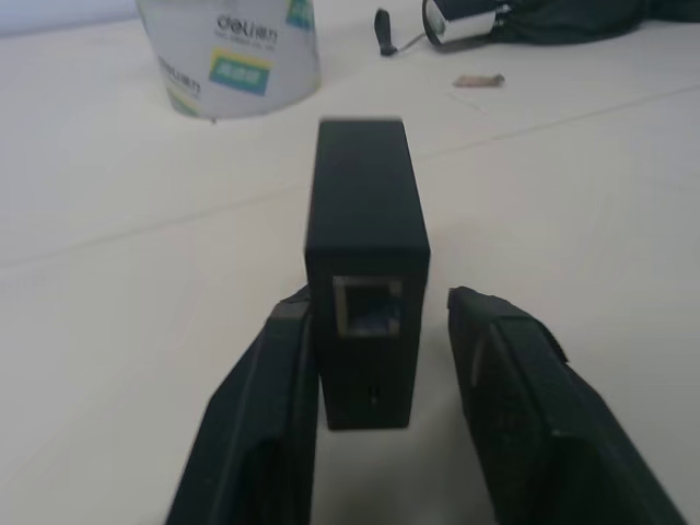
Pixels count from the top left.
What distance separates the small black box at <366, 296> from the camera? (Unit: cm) About 7.3 centimetres.
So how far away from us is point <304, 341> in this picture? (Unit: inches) About 2.9 inches.
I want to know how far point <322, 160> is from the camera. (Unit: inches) About 3.6 inches.
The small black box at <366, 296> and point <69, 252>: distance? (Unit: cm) About 14.2 centimetres.
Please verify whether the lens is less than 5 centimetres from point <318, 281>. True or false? False.
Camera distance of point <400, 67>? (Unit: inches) About 11.3 inches.
